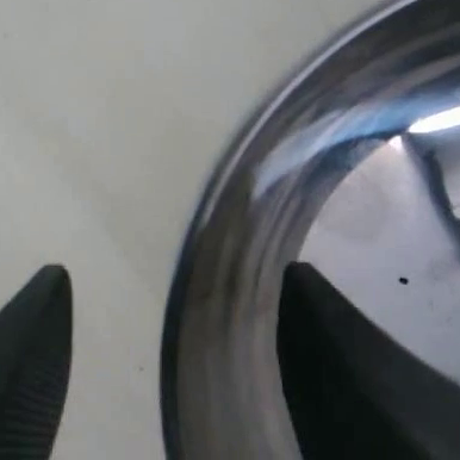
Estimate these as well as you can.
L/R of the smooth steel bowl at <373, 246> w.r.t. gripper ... right
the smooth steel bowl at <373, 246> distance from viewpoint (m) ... 0.153
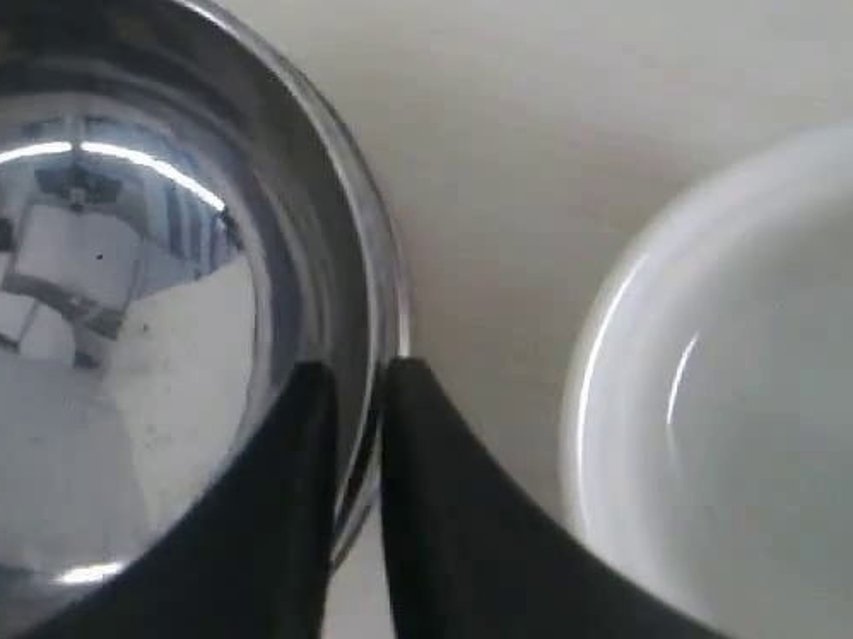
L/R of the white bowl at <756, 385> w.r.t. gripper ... right
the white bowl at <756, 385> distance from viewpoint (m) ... 0.195
